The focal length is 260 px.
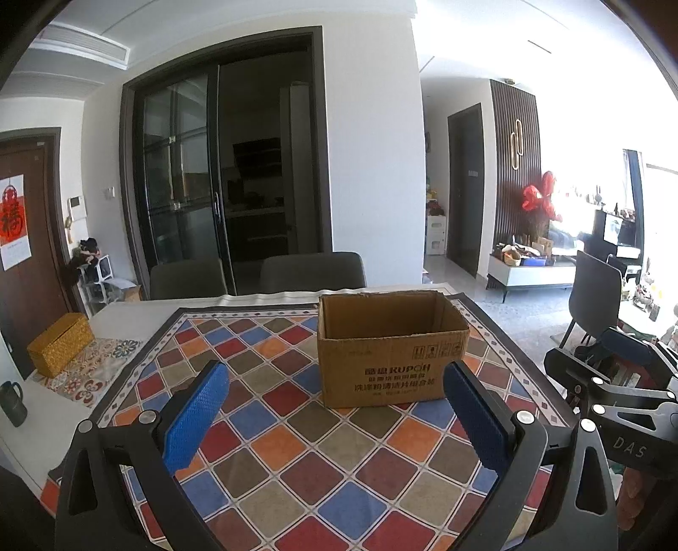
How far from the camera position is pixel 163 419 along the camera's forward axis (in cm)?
6.8

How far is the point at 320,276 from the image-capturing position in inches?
35.90

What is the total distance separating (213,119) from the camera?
1.327m

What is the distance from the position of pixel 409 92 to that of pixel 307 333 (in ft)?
5.033

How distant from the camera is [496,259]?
7.416ft

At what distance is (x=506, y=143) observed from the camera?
1.920 m

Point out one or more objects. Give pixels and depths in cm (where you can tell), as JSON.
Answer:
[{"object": "checkered tablecloth", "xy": [297, 458], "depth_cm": 32.4}, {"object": "dark mug", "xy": [13, 403]}, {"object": "yellow woven box", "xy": [59, 350]}, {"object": "open brown cardboard box", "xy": [392, 352], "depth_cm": 36.1}]

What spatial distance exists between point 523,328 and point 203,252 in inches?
103.68

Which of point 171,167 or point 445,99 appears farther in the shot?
point 445,99

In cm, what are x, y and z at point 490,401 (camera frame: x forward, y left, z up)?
(7.6, -5.6, -4.1)

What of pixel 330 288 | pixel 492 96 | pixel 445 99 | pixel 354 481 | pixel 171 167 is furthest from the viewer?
pixel 445 99

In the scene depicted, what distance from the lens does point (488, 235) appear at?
96.86 inches

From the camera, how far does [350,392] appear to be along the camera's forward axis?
1.300 ft

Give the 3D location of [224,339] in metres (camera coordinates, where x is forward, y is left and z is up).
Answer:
(0.627, 0.289, -0.132)

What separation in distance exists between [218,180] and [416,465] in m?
1.782

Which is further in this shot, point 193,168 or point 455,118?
point 455,118

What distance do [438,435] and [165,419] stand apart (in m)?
0.398

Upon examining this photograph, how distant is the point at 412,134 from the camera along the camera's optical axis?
4.399 ft
